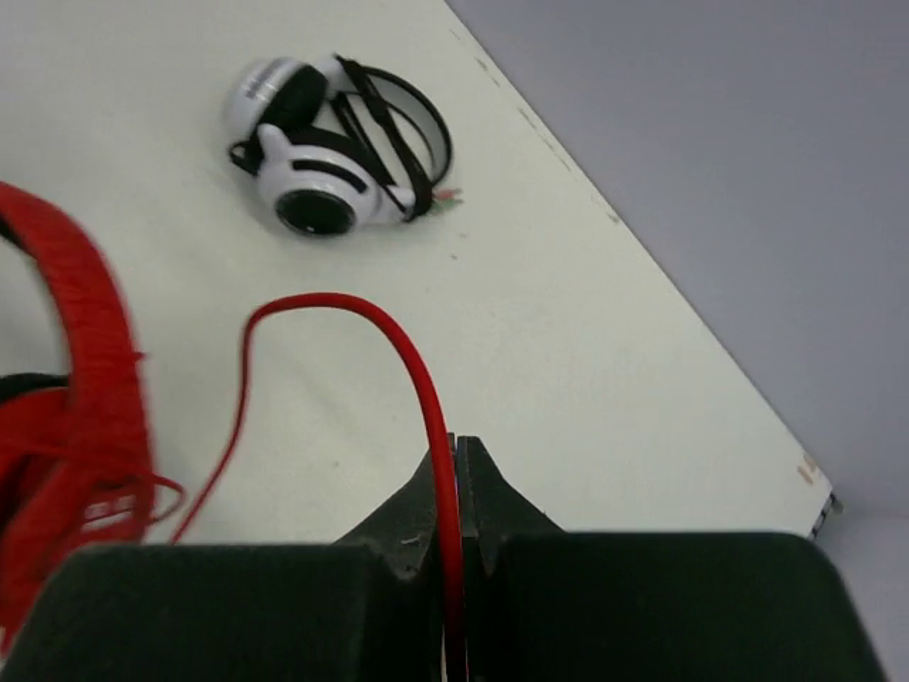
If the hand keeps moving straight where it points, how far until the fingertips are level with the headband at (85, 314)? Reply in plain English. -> Roughly 60 mm.
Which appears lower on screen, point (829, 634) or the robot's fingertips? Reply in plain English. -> Point (829, 634) is lower in the picture.
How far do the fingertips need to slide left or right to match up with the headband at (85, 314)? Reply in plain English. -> 132 mm left, roughly.
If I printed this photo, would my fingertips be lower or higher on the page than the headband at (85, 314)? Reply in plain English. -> The fingertips are lower in the photo.
